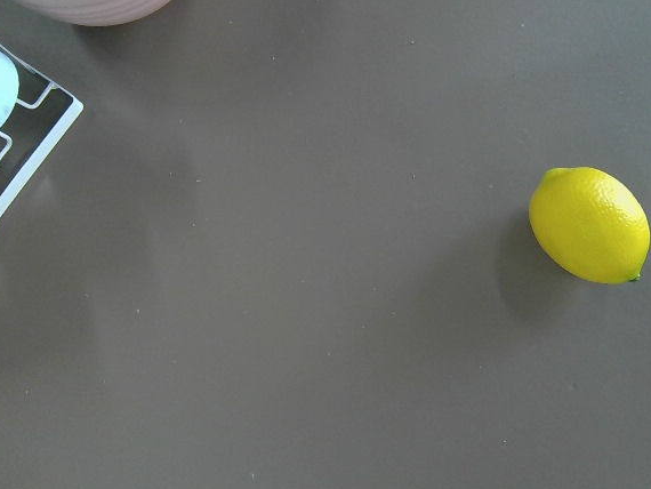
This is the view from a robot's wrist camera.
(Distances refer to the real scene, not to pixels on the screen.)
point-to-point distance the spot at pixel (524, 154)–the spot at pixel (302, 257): 19.0 centimeters
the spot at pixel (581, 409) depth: 38.4 centimeters
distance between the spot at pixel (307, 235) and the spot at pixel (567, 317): 20.2 centimeters
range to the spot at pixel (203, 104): 43.0 centimeters
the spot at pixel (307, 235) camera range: 41.0 centimeters
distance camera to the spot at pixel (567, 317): 39.5 centimeters
